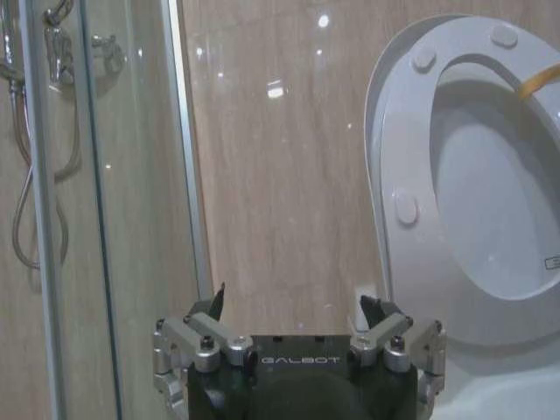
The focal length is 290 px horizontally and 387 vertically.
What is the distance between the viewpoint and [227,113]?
2.809 feet

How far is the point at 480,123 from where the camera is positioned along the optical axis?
1.761 feet

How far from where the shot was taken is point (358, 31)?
2.786 ft

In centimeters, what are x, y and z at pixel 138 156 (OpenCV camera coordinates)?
(-32.0, -9.6, 62.6)

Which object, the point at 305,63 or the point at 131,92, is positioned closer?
the point at 131,92

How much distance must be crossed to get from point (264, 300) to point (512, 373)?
1.776ft

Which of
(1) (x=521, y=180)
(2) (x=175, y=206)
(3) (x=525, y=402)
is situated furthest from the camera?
(2) (x=175, y=206)

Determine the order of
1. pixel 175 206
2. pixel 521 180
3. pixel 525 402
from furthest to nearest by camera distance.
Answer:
pixel 175 206
pixel 521 180
pixel 525 402

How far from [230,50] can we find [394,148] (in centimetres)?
62.2

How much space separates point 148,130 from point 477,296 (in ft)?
2.280

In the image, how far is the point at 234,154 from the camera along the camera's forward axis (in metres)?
0.843

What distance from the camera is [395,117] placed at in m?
0.460

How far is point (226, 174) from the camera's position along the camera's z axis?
2.750ft

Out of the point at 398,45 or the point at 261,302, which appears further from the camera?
the point at 261,302

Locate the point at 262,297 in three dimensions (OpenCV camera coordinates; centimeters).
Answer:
(-5.9, 17.4, 79.4)

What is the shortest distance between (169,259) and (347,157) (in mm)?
529

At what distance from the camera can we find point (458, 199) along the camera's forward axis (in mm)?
521

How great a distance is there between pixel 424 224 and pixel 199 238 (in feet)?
1.996

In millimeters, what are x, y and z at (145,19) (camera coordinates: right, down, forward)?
(-364, -384, 746)

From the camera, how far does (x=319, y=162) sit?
822 millimetres

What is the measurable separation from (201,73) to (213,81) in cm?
4.3

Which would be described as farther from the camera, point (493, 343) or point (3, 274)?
point (3, 274)

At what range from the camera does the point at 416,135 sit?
447mm
